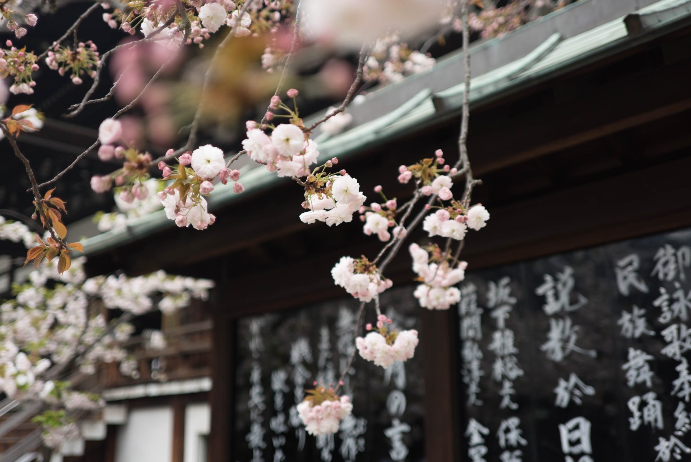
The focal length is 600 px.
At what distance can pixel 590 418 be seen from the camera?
3362 millimetres

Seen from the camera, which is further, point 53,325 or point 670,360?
point 53,325

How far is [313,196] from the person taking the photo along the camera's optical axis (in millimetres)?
1969

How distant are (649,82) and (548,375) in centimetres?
175

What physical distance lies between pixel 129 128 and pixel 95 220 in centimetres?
791

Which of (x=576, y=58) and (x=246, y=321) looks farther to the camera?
(x=246, y=321)

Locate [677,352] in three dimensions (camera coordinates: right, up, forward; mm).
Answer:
(1706, -626, 3142)

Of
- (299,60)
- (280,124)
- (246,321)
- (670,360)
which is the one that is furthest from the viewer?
(246,321)

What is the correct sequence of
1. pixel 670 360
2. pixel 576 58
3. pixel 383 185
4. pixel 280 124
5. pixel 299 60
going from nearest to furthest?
pixel 299 60 < pixel 280 124 < pixel 576 58 < pixel 670 360 < pixel 383 185

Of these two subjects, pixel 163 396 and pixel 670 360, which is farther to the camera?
pixel 163 396

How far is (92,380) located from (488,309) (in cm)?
756

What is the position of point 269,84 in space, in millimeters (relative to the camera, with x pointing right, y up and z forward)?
(-130, 251, 1018)

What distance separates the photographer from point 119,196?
1676mm

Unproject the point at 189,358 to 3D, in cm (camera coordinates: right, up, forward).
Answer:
(-226, -185, 868)

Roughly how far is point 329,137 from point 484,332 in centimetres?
198

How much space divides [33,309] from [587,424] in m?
7.12

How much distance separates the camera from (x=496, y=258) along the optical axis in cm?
393

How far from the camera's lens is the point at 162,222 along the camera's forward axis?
440 centimetres

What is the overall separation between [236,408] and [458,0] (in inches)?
157

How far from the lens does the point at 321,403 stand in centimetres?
267

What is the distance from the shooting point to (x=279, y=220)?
13.8 ft

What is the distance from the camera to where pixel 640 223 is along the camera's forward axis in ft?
10.9

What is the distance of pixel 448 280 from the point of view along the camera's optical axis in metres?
2.96
